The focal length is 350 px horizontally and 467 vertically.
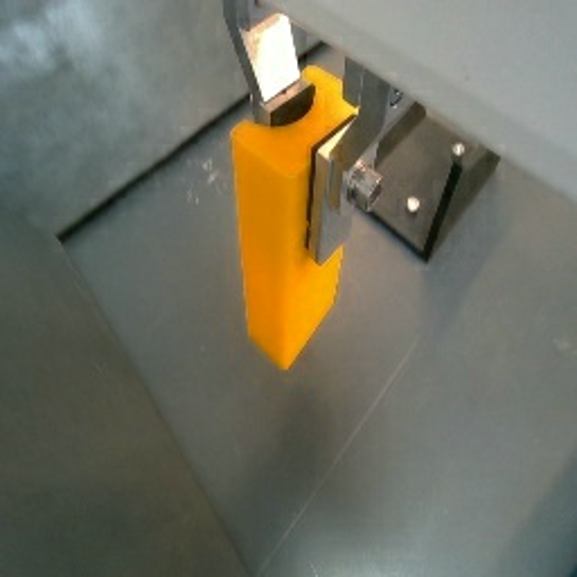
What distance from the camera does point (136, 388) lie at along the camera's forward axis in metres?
0.227

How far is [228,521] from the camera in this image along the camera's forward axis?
20.4 centimetres

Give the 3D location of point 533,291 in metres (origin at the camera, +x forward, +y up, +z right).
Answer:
(0.268, -0.001, 0.193)

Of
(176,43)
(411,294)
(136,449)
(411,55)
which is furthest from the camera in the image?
(176,43)

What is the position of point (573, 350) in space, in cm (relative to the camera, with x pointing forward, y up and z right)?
(24.7, -3.2, 20.6)

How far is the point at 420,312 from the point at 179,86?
0.875 ft

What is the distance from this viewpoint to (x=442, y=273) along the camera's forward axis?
0.278 m

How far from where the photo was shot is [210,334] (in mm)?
258

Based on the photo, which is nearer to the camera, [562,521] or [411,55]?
[411,55]

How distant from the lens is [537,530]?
0.199m

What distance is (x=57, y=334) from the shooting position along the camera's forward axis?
21.7 cm

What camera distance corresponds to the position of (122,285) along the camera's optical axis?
27.9 centimetres

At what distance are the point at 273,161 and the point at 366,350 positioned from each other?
15.8 cm

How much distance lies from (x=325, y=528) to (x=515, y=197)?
0.270 metres

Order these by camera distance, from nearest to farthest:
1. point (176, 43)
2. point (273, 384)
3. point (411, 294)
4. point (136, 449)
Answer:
point (136, 449), point (273, 384), point (411, 294), point (176, 43)

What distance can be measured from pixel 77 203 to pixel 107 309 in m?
0.082

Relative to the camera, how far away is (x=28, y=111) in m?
0.280

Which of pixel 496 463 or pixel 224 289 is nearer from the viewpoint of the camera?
pixel 496 463

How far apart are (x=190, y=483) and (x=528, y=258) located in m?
0.284

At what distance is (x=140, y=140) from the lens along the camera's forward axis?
0.320 m

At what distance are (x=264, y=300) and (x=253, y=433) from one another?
88 mm

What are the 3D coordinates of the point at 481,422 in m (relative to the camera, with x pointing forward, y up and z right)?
(0.226, -0.064, 0.129)

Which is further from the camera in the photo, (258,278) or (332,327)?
(332,327)
